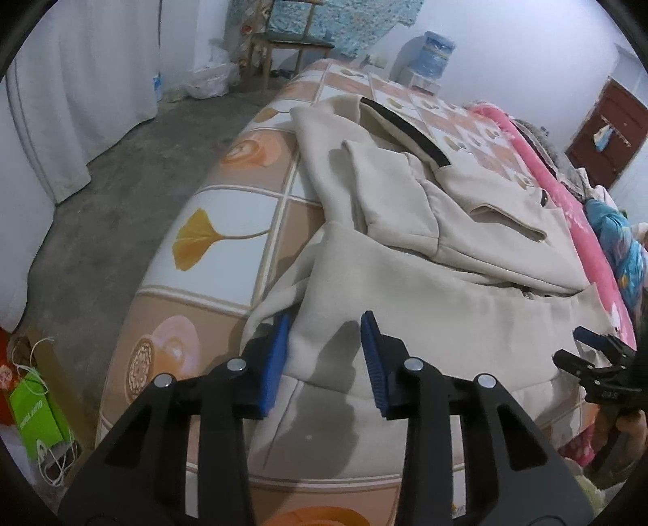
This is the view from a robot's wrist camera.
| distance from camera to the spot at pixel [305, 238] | 175 mm |
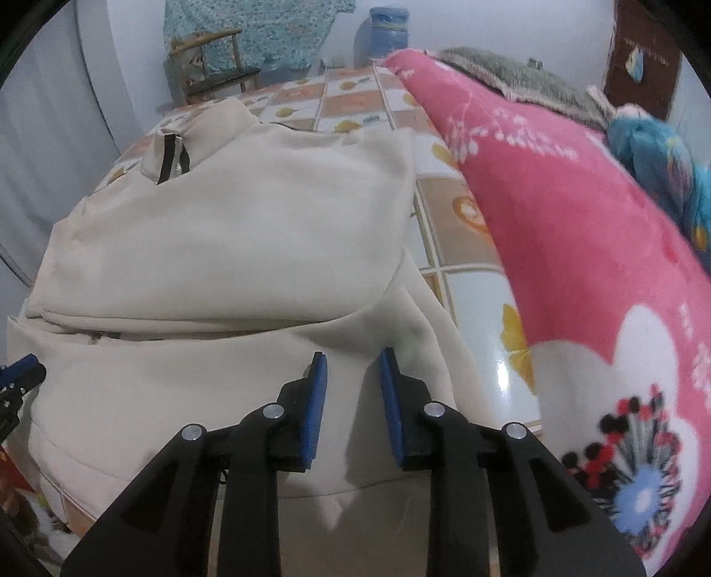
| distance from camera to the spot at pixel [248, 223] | 178 mm |
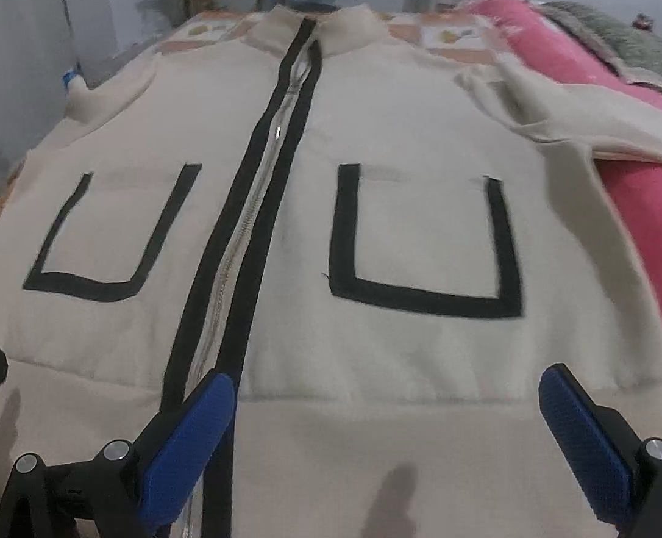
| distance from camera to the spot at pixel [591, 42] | 448 mm |
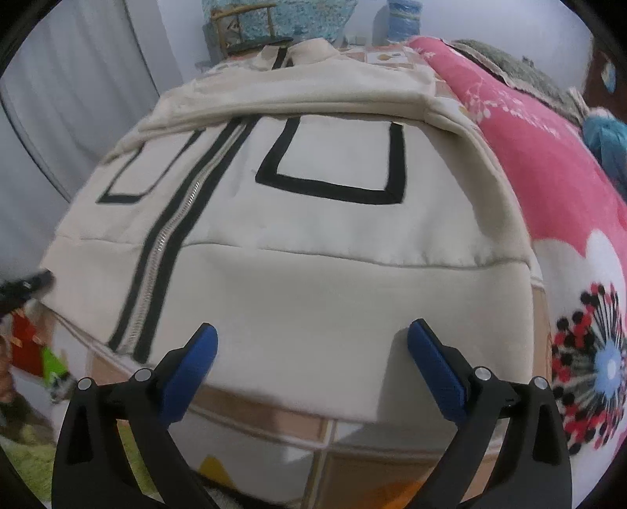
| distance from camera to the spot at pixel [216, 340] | 107 mm |
